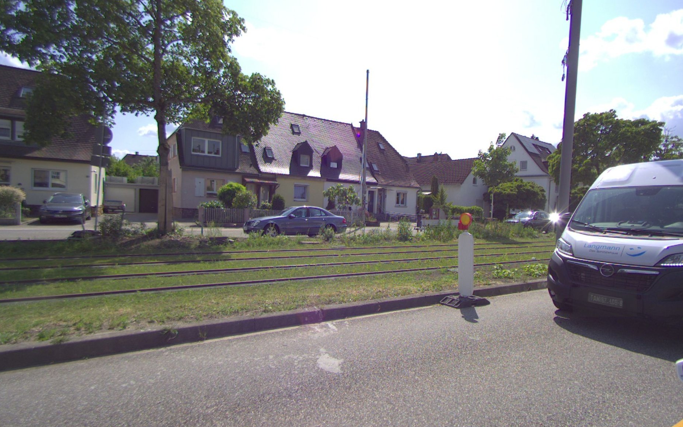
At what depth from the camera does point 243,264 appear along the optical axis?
8.76 meters

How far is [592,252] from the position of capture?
5431mm

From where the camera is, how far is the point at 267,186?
29523 mm

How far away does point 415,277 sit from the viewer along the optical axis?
7.80 meters

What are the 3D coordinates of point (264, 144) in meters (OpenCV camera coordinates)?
(-6.50, -5.60, 30.68)

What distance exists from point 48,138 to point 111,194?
22.1m

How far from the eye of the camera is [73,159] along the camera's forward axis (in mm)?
22399

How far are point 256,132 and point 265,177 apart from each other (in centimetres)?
1405

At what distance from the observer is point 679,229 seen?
16.6 ft

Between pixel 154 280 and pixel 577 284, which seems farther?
pixel 154 280

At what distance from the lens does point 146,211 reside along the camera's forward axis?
2818 centimetres

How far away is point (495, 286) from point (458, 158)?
40.6 metres

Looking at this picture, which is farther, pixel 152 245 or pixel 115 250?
pixel 152 245

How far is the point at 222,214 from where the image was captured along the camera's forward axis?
70.9ft

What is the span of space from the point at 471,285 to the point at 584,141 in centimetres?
3198

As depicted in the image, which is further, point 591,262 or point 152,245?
point 152,245

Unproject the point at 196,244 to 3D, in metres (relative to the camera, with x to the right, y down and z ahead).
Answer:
(-4.88, 0.99, 12.21)

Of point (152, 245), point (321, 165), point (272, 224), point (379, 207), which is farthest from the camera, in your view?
point (379, 207)

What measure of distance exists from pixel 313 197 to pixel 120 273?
80.2 feet

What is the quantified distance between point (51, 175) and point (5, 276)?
1983cm

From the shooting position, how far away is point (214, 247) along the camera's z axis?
11.9m

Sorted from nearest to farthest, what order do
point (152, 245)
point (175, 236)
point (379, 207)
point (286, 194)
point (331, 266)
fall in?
point (331, 266)
point (152, 245)
point (175, 236)
point (286, 194)
point (379, 207)

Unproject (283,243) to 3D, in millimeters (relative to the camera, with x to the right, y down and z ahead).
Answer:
(-2167, 1068, 13488)
